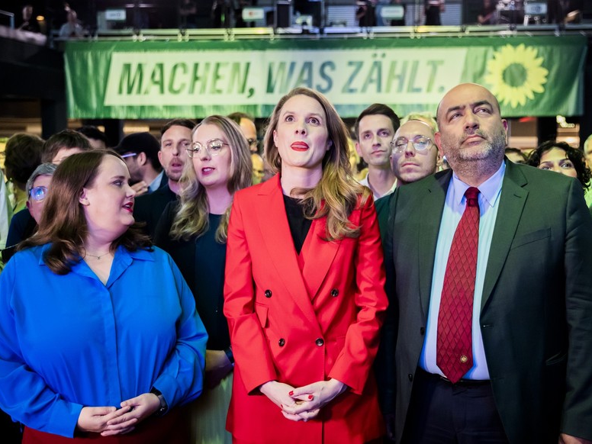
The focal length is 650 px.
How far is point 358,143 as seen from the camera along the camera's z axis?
3.82 metres

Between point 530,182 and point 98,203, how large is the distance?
1.49m

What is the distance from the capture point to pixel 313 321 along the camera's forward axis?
2.21 m

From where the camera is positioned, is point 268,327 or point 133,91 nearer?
point 268,327

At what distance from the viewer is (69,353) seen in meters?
2.16

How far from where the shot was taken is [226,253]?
243 cm

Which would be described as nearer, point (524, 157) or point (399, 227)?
point (399, 227)

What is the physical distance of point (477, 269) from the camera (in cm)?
216

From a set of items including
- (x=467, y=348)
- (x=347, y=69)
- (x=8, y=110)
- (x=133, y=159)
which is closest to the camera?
(x=467, y=348)

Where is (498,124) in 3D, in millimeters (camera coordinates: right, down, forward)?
(701, -337, 2253)

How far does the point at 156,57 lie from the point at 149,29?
1.03 metres

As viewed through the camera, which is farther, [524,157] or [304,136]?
[524,157]

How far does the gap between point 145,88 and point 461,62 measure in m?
4.33

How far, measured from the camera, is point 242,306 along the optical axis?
229 cm

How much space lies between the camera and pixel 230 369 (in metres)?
2.67

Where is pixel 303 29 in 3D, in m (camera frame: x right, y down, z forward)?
(0.10, -2.72, 9.21)

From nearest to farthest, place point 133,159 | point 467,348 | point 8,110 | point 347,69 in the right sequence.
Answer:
point 467,348 < point 133,159 < point 347,69 < point 8,110

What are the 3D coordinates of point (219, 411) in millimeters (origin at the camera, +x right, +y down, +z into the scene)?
(-316, 783, 2696)

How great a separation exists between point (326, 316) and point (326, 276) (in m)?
0.14

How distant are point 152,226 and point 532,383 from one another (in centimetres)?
200

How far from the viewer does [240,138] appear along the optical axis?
119 inches

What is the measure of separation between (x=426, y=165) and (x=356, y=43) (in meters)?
6.01

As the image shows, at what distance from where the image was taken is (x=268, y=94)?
8.89 metres
